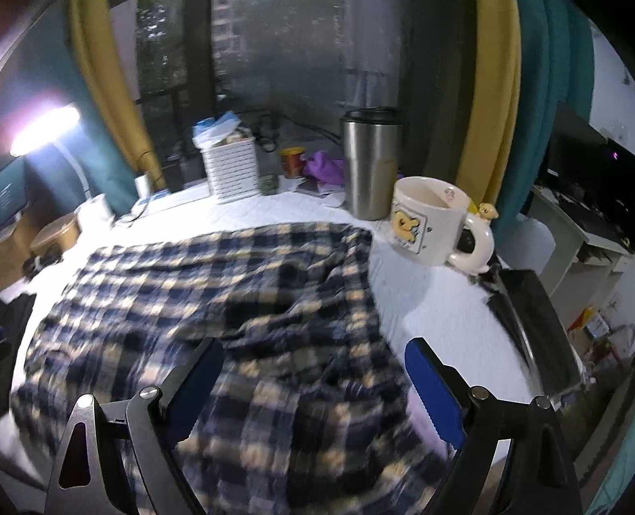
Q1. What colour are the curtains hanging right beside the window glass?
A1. Mustard yellow

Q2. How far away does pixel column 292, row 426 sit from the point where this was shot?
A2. Approximately 124mm.

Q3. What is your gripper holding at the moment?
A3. Nothing, it's open and empty

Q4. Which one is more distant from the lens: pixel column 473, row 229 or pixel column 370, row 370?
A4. My answer is pixel column 473, row 229.

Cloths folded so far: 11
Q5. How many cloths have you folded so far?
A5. 11 cloths

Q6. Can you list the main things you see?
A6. I see a checked cloth on a white-covered table, a mug with a cartoon on it, a steel tumbler, a white basket, a lit lamp, curtains and a window.

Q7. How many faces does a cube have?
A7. Six

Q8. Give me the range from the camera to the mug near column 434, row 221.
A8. That's 256mm.

